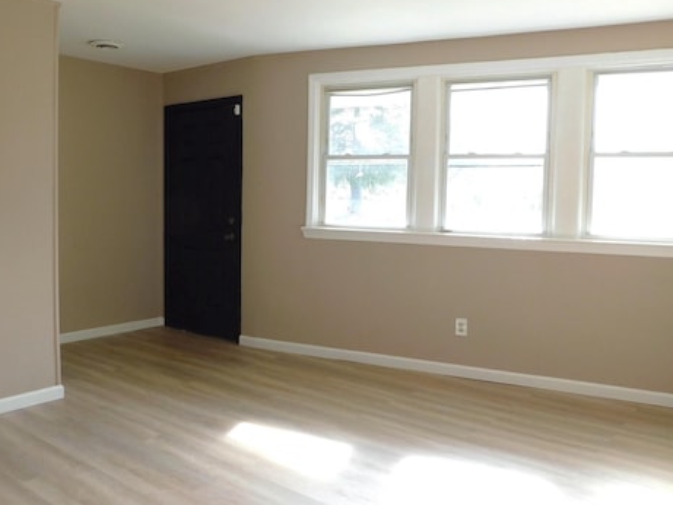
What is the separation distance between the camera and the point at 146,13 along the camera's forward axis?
352 cm

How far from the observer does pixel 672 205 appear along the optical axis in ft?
12.5

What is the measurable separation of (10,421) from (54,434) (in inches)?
14.0

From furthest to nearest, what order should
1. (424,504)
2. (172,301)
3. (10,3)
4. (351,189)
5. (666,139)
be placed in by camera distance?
(172,301) → (351,189) → (666,139) → (10,3) → (424,504)

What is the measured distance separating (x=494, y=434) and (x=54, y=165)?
303 centimetres

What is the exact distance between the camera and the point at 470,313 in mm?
4251

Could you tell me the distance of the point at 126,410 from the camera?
3.42 metres

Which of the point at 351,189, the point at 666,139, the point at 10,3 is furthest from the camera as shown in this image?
the point at 351,189

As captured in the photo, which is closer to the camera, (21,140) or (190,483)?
(190,483)

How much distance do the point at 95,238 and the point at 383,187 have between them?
2.58 m

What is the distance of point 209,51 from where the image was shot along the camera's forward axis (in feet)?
15.0

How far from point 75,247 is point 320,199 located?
2163 mm

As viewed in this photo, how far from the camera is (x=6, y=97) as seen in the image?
3197mm

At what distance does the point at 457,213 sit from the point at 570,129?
3.07 ft

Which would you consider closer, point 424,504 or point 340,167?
point 424,504

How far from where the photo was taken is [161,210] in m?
5.57

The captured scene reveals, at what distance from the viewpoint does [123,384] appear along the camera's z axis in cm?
388

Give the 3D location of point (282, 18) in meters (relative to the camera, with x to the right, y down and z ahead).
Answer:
(-0.35, -1.49, 3.63)

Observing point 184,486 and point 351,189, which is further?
point 351,189

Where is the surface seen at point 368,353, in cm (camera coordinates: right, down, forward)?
(25, 79, 457)

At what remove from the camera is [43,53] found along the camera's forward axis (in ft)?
11.0

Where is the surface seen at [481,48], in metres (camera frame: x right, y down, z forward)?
(1.00, -1.43, 4.08)

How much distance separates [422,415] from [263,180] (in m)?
2.34
